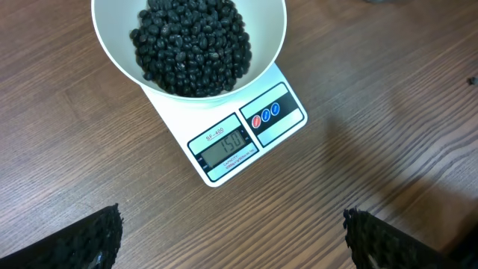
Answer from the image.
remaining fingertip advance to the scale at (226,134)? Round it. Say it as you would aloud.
Eighteen centimetres.
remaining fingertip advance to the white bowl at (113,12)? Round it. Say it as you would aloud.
Eighteen centimetres.
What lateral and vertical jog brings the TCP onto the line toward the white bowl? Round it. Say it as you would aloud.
Left by twelve centimetres, up by eight centimetres.
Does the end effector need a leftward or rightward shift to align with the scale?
Left.
